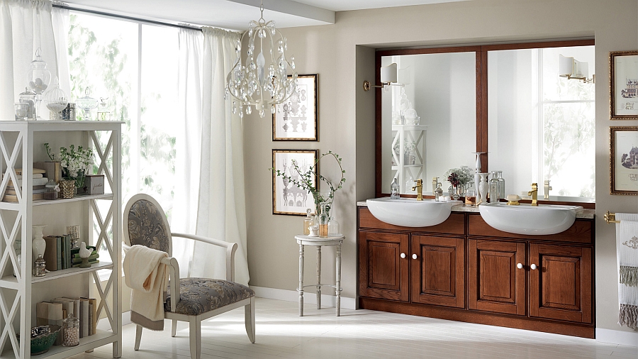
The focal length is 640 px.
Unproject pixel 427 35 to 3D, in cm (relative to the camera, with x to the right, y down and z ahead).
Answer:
(87, -115, 514)

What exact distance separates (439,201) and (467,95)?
0.98 m

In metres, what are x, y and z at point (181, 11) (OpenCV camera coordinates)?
(-1.03, -1.26, 4.81)

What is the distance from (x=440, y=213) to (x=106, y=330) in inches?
104

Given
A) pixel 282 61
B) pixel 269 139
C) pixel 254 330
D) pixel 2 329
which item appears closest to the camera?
pixel 282 61

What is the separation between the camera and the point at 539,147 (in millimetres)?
5094

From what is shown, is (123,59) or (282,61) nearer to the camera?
(282,61)

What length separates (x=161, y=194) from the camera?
5418mm

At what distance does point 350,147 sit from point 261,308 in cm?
158

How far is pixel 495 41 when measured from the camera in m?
5.15

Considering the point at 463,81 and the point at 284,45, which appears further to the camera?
the point at 463,81

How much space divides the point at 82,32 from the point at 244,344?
8.39ft

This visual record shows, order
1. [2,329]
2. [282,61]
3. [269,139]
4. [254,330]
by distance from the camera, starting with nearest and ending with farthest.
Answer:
[282,61] < [2,329] < [254,330] < [269,139]

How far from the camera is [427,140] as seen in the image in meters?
5.55

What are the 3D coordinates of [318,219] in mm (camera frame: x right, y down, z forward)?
(-3, 331, 5301)

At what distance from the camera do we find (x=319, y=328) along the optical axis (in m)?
4.96

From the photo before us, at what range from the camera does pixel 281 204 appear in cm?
581

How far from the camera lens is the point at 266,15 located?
4984 mm

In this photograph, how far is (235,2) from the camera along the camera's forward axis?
443 centimetres

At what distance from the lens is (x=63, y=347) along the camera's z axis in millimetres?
3979

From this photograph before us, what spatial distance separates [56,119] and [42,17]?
0.69m

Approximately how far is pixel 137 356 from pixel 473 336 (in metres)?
2.39

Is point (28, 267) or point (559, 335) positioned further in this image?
point (559, 335)
